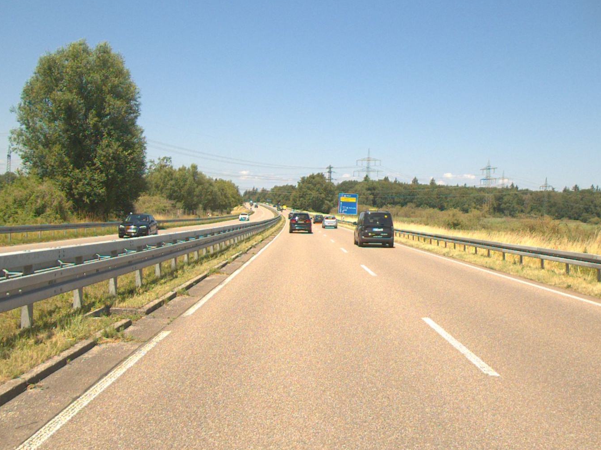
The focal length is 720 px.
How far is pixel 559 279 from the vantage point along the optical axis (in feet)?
57.4

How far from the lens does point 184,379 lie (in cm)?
659

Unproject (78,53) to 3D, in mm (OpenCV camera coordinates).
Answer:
(-17974, -13252, 58861)

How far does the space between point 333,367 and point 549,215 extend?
2409 inches

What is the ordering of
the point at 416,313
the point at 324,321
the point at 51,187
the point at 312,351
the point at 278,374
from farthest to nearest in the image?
the point at 51,187
the point at 416,313
the point at 324,321
the point at 312,351
the point at 278,374

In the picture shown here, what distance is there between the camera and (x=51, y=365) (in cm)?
682

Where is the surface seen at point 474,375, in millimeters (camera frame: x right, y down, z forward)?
(1695, 1394, 6970)

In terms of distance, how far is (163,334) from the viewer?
912 centimetres

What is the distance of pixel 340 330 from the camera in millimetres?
9737

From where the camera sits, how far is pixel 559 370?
286 inches

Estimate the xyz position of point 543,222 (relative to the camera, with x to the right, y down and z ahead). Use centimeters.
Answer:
(2113, -16, 6207)

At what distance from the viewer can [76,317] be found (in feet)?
30.5

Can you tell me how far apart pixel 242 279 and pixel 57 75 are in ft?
154

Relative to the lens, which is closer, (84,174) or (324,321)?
(324,321)

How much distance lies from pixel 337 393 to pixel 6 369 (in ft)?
9.60

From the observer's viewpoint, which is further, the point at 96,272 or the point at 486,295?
the point at 486,295

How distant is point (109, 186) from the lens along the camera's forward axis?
63.2 m

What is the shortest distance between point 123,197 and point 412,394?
6175 cm

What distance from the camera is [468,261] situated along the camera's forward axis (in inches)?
993

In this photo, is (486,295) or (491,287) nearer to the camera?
(486,295)

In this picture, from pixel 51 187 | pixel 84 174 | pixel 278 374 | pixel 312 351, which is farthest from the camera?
pixel 84 174

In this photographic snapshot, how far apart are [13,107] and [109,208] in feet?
36.2

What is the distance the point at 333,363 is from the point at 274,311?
3.94 meters
